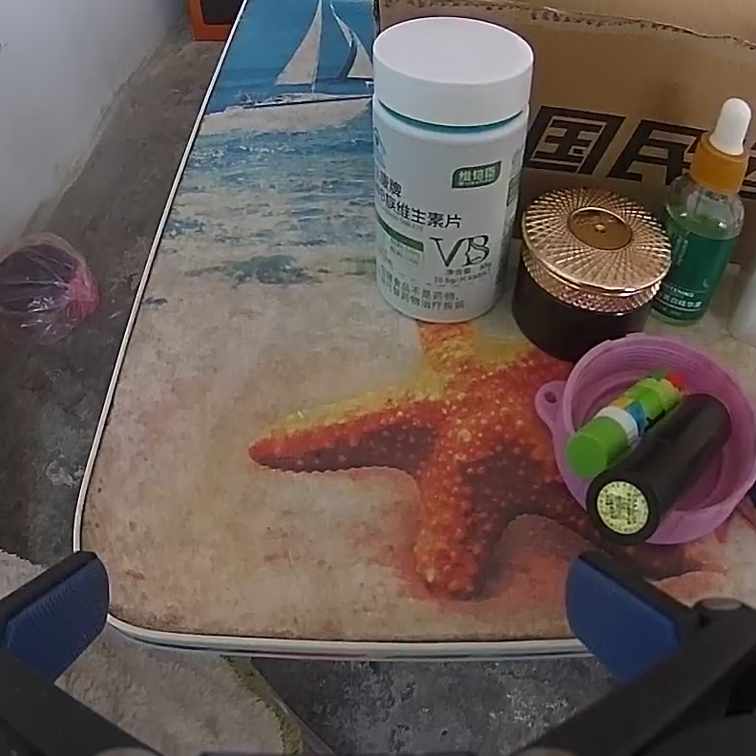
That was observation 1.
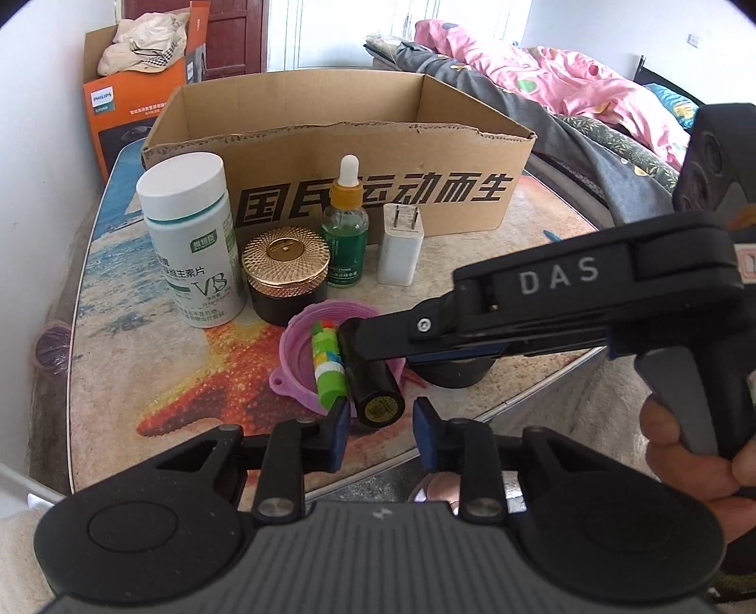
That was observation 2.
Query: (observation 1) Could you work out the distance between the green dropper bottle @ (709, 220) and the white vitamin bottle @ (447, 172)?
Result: 0.105 m
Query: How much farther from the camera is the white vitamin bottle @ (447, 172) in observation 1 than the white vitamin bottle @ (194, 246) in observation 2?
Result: 0.047 m
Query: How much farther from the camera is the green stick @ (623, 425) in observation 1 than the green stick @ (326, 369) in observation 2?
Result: 0.036 m
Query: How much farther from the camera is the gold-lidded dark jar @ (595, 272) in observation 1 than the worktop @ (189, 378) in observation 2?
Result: 0.034 m
